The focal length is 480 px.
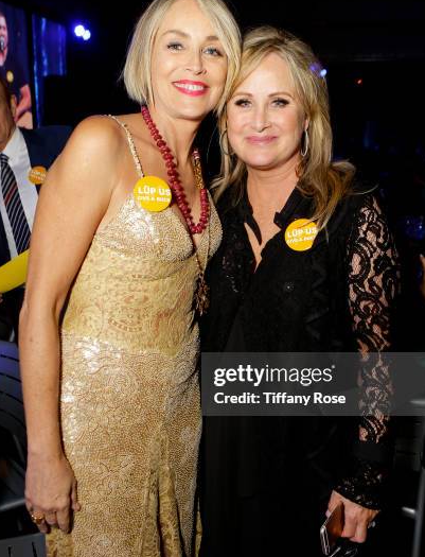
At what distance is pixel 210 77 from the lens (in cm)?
143

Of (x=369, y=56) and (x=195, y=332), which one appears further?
(x=369, y=56)

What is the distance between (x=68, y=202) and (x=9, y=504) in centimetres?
150

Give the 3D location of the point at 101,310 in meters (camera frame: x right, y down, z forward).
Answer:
(-0.30, 0.08, 1.29)

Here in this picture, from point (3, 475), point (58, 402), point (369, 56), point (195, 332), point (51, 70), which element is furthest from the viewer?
point (369, 56)

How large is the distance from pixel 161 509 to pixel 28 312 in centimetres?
75

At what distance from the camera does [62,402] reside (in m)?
1.31

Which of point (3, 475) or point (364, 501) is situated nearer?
point (364, 501)

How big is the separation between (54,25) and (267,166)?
254 inches

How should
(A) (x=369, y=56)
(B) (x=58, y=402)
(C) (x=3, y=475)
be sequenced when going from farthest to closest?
(A) (x=369, y=56)
(C) (x=3, y=475)
(B) (x=58, y=402)

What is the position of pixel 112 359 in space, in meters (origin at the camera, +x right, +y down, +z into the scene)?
(-0.27, 0.22, 1.32)

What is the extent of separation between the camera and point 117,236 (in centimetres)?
124

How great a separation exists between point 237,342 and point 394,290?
51 centimetres

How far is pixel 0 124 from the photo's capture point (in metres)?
3.05

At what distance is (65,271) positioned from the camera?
1200 millimetres

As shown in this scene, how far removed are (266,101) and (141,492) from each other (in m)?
1.23

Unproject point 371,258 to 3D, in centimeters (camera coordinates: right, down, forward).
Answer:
(45, -6, 137)

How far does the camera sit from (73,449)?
52.1 inches

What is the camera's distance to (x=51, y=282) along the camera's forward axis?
3.91 ft

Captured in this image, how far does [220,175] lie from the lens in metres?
1.89

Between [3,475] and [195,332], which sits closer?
[195,332]

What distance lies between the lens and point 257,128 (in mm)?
1498

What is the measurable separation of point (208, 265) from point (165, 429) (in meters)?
0.53
